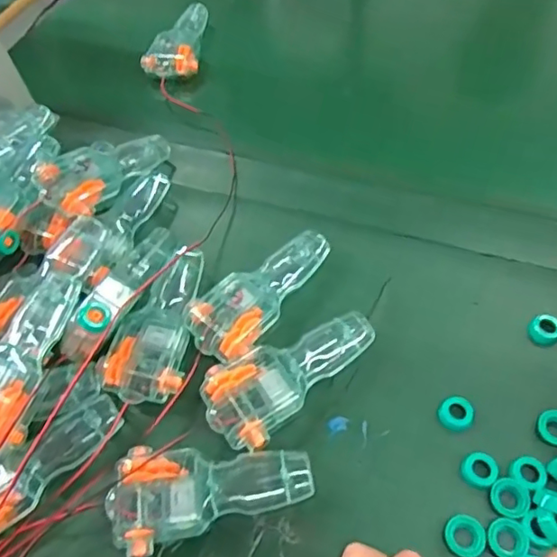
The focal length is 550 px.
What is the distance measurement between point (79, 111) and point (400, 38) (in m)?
0.78

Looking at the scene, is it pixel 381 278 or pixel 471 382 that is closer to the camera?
pixel 471 382

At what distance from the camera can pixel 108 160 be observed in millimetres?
476

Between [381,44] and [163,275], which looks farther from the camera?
[381,44]

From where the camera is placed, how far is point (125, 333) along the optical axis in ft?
1.34

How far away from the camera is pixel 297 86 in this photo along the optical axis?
1.22 meters

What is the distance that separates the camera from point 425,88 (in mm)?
1346

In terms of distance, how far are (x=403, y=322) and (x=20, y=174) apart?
0.34 m

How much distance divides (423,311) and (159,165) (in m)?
0.27

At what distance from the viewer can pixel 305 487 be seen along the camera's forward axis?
1.136ft

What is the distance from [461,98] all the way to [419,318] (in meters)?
1.09

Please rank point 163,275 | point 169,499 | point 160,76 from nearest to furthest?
point 169,499 → point 163,275 → point 160,76

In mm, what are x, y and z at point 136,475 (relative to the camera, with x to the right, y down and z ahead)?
(-88, 122, 345)

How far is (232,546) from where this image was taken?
0.34 metres

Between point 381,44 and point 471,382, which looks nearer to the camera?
point 471,382

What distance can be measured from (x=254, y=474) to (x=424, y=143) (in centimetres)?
122.7

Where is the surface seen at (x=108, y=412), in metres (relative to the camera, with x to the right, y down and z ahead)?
(-0.116, 0.091, 0.380)

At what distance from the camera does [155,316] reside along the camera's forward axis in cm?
41.9

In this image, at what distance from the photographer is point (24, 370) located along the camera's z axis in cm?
35.8

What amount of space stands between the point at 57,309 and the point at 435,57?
1184 millimetres

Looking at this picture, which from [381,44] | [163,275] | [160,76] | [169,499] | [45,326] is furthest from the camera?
[381,44]

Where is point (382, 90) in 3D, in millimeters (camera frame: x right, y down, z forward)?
(257, -465, 1357)

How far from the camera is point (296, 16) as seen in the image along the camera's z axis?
3.534 feet
